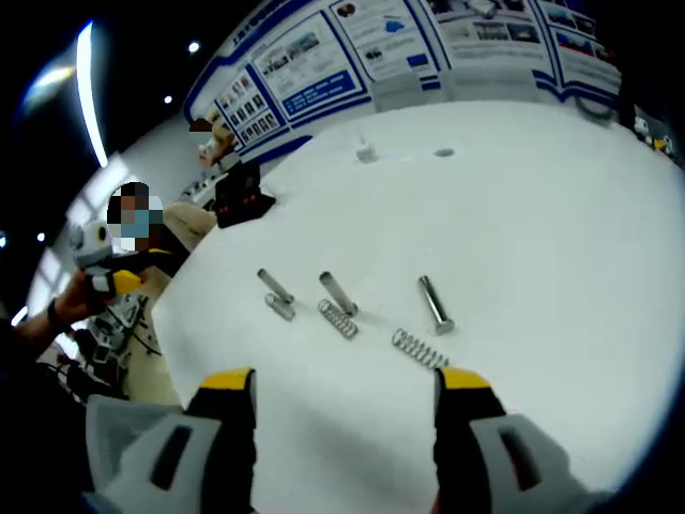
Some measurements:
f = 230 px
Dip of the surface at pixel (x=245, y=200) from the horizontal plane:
54°
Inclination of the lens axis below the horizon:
39°
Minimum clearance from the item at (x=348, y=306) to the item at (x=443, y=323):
0.064m
